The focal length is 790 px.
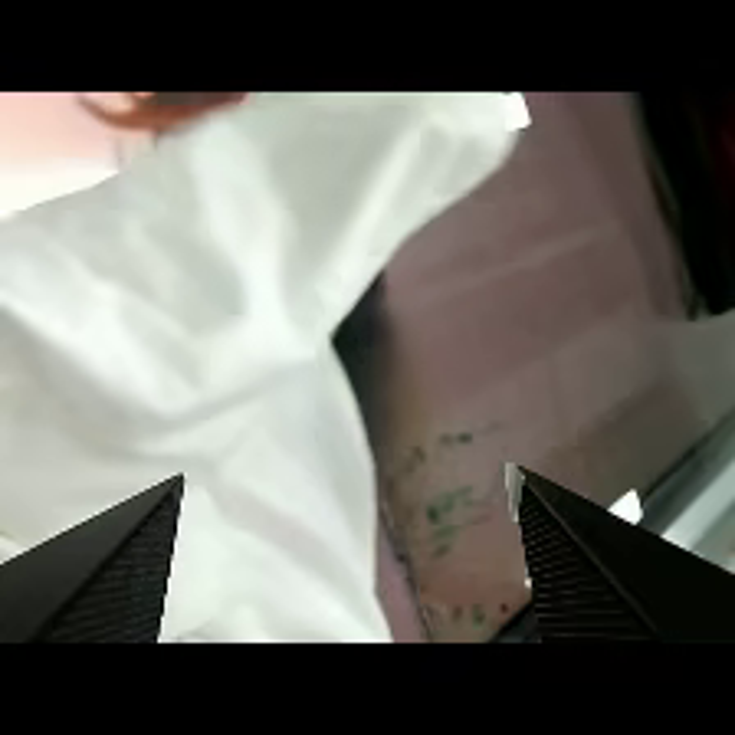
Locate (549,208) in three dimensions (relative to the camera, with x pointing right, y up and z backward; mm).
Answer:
(183, 153, -699)

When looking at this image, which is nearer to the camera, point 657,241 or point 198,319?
point 198,319

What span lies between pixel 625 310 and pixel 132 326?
0.519 m

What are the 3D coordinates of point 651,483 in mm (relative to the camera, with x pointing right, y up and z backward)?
(303, -102, -774)

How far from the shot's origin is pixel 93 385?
1.322 ft

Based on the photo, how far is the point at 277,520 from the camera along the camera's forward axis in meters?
0.483

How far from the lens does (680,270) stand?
843 mm

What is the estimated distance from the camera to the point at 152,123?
447 mm

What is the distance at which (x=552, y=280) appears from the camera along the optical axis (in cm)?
69.4

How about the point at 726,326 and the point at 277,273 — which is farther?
the point at 726,326

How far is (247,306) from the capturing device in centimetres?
46.7

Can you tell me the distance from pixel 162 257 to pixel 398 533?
0.253 meters

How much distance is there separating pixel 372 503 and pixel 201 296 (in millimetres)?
188

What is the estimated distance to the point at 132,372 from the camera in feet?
1.373

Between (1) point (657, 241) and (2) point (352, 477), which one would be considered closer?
(2) point (352, 477)

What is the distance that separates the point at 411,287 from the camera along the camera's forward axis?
58.2 cm

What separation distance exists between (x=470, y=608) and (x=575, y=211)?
371mm

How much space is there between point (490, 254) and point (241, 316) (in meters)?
0.262

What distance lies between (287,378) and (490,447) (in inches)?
8.25

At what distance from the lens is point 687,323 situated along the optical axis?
33.13 inches

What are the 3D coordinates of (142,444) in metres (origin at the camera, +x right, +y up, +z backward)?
(-0.107, -0.035, -0.422)
